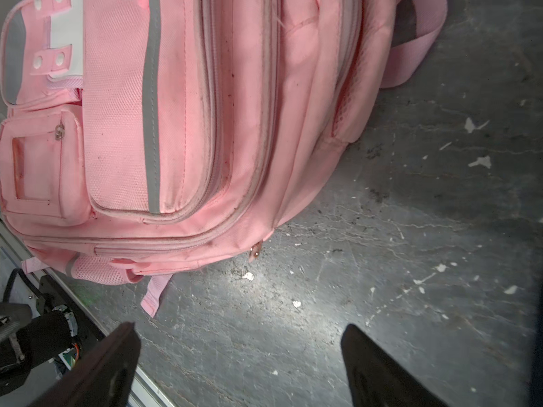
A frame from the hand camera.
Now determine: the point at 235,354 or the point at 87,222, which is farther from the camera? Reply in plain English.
The point at 235,354 is further away.

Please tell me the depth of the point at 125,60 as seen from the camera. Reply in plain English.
0.161 m.

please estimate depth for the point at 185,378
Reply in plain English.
I'd say 0.266 m.

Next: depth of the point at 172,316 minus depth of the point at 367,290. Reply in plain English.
0.069 m, approximately.

